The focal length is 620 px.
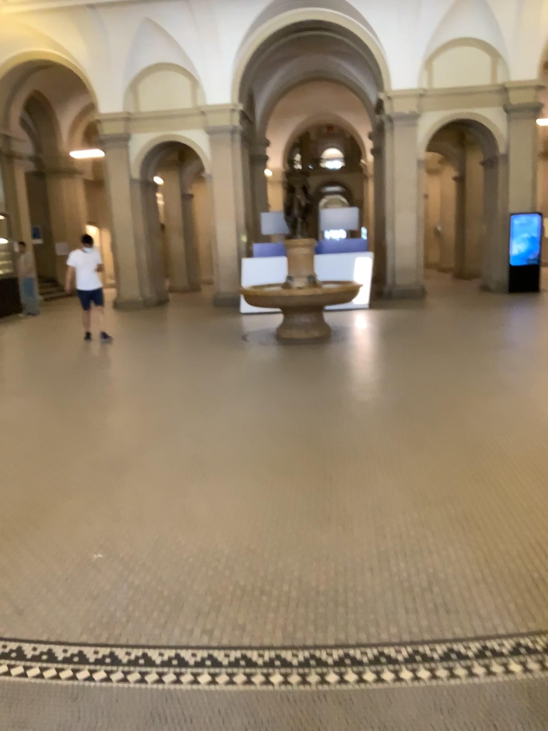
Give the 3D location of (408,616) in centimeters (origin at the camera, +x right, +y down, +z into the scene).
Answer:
(51, 98, 238)

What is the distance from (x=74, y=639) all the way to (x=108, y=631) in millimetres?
128

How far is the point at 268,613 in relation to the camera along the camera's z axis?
7.99ft

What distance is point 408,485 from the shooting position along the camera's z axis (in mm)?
3643

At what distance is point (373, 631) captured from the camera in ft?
7.57

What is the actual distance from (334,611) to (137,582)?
0.89 metres

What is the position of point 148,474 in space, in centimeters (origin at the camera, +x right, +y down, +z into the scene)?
(-83, 72, 402)

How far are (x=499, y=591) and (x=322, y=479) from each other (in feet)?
4.72

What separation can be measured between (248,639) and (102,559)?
979 millimetres

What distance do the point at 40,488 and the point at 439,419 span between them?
2965 millimetres

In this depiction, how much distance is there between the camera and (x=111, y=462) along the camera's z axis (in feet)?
14.0

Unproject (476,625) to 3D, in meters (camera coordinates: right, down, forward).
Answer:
(0.76, 0.98, 2.31)

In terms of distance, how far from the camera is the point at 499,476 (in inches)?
145

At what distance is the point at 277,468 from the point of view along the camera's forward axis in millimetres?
4020

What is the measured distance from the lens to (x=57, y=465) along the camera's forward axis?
425 centimetres

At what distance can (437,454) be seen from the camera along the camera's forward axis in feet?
13.6

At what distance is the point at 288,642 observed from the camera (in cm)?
226
